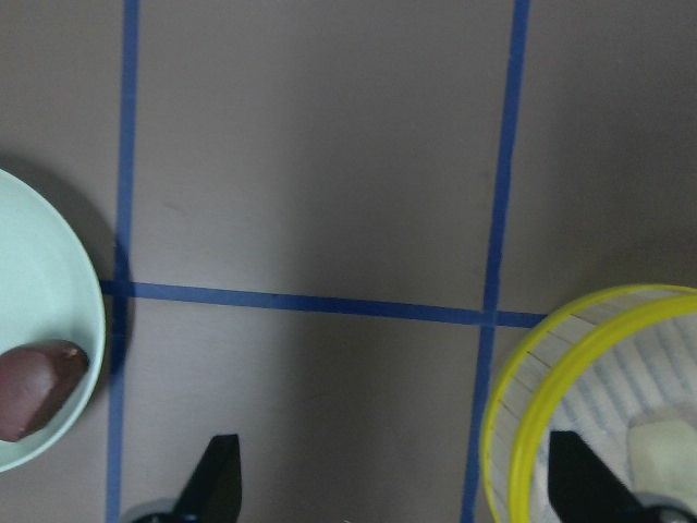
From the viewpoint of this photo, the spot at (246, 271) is 331 millimetres away.
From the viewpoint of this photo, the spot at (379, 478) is 344 millimetres away.
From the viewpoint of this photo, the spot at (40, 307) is 327 millimetres away.
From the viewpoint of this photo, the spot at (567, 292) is 334 millimetres away.
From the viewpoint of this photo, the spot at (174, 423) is 339 millimetres away.
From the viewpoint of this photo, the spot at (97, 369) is 313 millimetres away.
